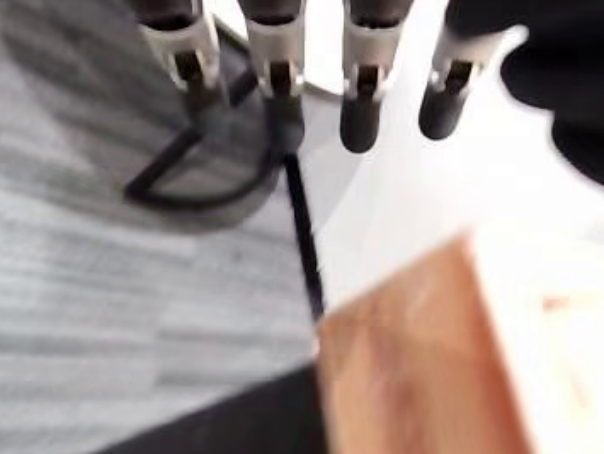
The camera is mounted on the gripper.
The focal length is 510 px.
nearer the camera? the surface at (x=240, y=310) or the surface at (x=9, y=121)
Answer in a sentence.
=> Pretty sure it's the surface at (x=9, y=121).
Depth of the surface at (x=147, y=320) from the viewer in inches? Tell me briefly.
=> 30.4 inches from the camera.
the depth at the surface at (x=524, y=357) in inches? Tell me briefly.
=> Estimated at 4.4 inches.
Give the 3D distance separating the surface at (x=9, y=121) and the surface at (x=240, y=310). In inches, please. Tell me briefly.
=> 17.2 inches or so.
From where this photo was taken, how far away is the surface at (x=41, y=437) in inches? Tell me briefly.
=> 23.8 inches, roughly.
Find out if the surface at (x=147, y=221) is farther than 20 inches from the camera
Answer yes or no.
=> Yes.
